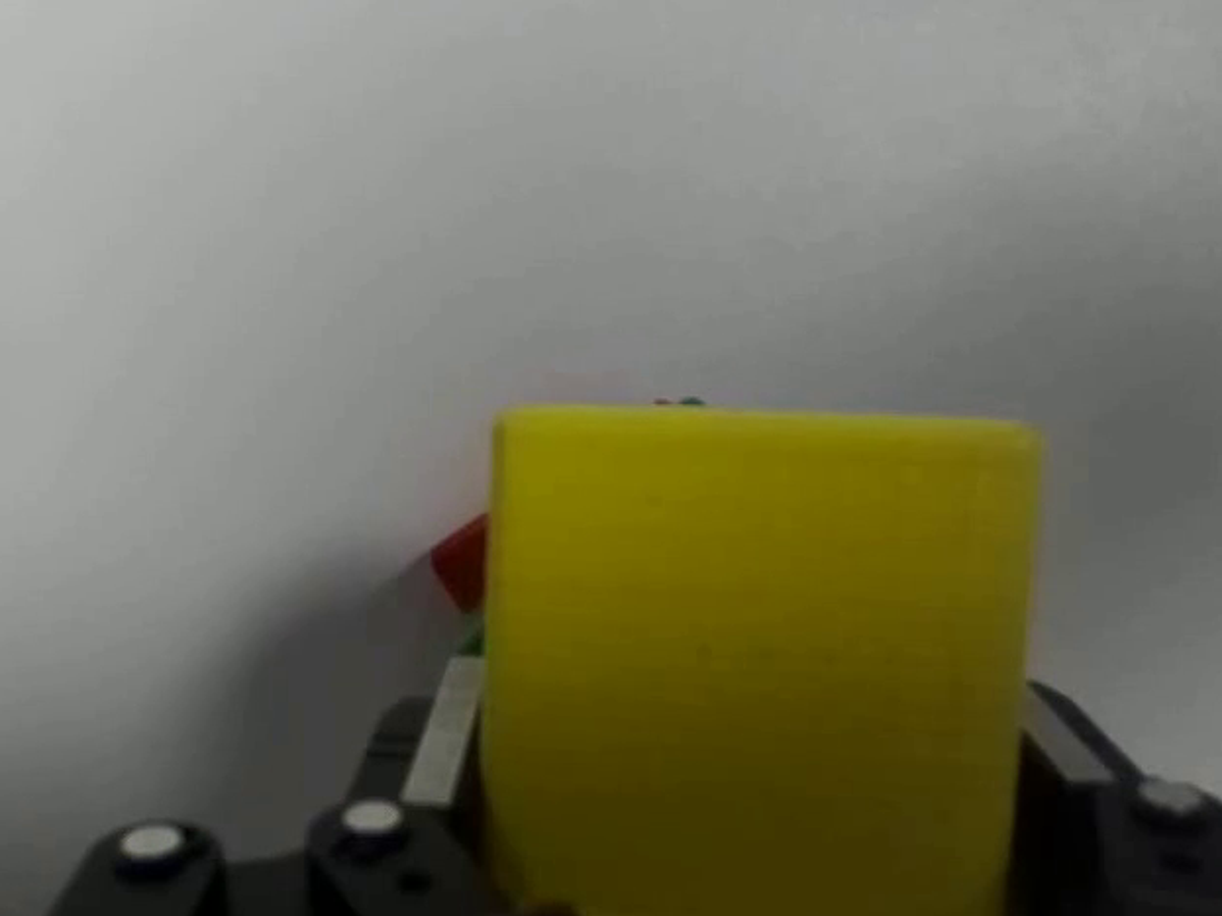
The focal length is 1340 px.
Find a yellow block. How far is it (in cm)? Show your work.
Position in the image: (752, 563)
Opposite edges: (489, 653), (1020, 687)
Apparent size = √((1020 - 489)² + (687 - 653)²) = 532 px
Physical size ≈ 5.3 cm
Distance from the camera = focal length · physical size / apparent size = 1340 · 5.3 / 532 = 13.3 cm
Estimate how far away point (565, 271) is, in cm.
27.4
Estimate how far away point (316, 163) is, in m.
0.276
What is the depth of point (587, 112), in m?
0.272
